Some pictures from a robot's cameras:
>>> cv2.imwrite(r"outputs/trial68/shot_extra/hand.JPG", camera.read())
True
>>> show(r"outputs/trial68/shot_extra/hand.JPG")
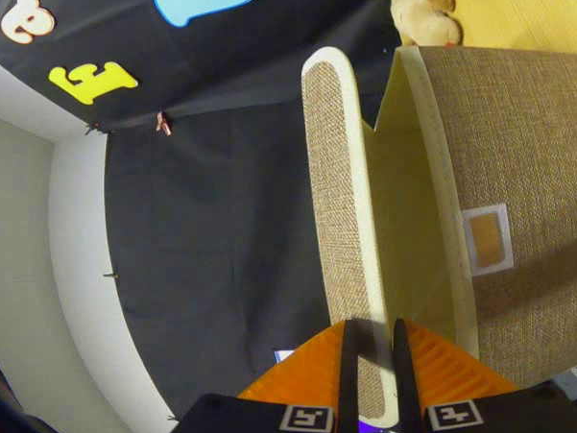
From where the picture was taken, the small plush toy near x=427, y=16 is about 0.37 metres away.
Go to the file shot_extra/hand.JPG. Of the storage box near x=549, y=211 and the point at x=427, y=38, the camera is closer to the storage box near x=549, y=211.
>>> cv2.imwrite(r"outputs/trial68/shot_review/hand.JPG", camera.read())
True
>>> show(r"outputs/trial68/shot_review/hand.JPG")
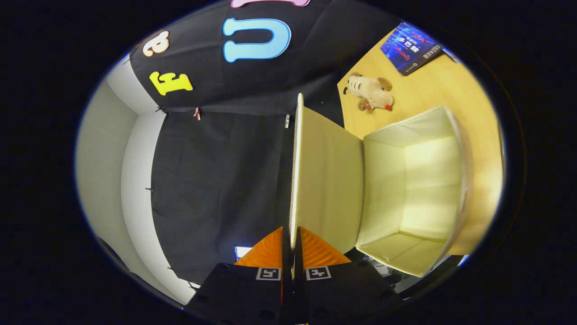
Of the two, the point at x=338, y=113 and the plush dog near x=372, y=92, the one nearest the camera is the plush dog near x=372, y=92.
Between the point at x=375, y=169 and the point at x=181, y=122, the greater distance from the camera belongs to the point at x=181, y=122.
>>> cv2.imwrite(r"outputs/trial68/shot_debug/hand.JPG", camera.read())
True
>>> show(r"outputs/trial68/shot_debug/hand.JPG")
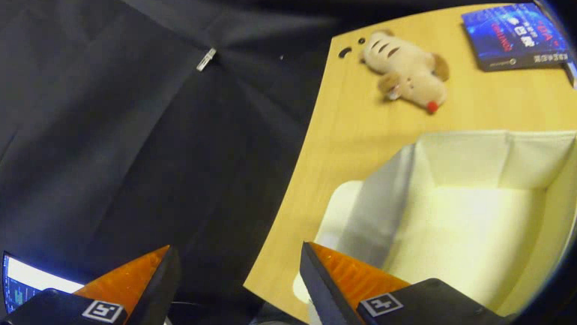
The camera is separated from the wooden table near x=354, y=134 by 0.51 metres.
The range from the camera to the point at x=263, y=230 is 0.96 metres.
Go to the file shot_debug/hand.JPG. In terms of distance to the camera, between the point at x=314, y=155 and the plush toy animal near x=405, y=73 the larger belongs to the point at x=314, y=155.
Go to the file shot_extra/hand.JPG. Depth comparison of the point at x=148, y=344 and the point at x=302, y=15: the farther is the point at x=148, y=344.
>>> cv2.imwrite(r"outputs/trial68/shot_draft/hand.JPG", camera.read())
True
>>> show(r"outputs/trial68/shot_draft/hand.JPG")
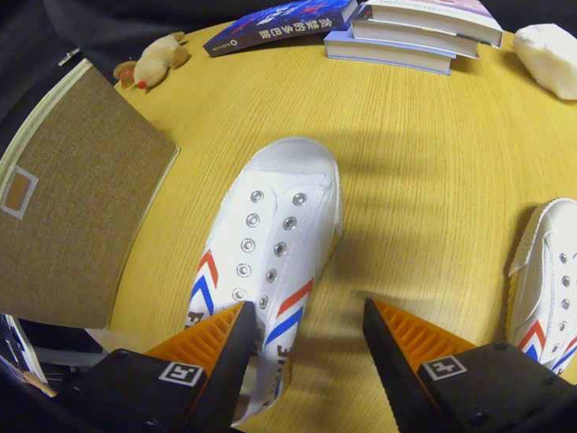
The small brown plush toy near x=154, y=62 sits 0.38 metres from the camera.
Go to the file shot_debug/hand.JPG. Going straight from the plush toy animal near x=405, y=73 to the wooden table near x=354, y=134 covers 0.19 metres.
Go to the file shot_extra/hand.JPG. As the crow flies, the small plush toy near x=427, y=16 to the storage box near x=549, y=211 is 0.44 metres.
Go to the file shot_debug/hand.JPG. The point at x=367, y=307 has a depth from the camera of 0.07 metres.
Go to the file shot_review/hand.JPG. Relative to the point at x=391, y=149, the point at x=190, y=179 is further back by 0.56 metres.
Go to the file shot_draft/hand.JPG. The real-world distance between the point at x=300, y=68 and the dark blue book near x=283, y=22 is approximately 0.11 metres.
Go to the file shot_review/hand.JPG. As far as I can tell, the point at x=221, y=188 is 0.89 metres from the camera.
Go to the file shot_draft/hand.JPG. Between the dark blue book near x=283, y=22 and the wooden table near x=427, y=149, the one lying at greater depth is the dark blue book.
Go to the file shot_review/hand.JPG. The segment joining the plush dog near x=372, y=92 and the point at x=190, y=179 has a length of 1.14 metres.
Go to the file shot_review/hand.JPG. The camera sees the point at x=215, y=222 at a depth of 0.83 metres.
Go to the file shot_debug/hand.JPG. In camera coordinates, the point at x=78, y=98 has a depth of 0.52 metres.
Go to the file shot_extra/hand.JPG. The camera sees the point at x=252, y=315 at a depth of 1.12 metres.
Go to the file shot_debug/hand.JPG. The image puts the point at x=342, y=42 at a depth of 0.70 metres.
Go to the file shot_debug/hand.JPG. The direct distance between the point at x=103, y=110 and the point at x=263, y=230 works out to 0.78 metres.
